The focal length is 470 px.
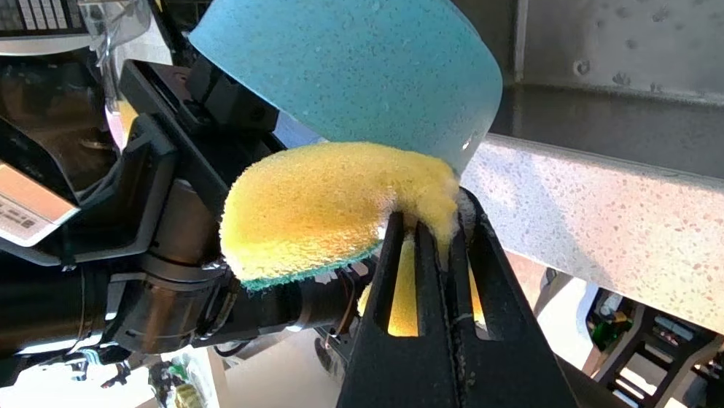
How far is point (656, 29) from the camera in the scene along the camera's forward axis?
1.540 ft

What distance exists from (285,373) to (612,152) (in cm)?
213.5

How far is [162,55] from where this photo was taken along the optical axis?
38.86 inches

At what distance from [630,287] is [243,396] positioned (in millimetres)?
2061

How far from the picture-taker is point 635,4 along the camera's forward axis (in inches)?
18.82

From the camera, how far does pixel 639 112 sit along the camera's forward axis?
1.466 feet

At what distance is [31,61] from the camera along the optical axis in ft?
4.068

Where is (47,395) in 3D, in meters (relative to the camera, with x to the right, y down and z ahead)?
(-2.893, 1.760, 4.411)

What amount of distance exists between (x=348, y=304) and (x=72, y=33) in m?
1.044

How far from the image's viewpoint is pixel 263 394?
210.3 centimetres

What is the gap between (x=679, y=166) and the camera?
1.055 feet

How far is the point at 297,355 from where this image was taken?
7.730 ft

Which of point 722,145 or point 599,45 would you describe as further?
point 599,45

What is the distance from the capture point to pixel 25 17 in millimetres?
1141

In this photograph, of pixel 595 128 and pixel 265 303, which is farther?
pixel 265 303

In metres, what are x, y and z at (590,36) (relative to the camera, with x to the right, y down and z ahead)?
(0.259, -0.190, 0.522)

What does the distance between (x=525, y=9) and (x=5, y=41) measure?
1.160m

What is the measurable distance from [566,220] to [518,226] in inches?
1.96

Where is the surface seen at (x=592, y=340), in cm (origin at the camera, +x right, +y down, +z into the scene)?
(56.5, 33.6, 111.2)

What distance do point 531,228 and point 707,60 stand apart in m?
0.252

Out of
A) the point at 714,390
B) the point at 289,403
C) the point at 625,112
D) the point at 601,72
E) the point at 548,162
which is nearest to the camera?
the point at 548,162

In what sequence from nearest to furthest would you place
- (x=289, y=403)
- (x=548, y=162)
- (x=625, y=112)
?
(x=548, y=162) < (x=625, y=112) < (x=289, y=403)

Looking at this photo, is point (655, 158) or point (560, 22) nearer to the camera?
point (655, 158)
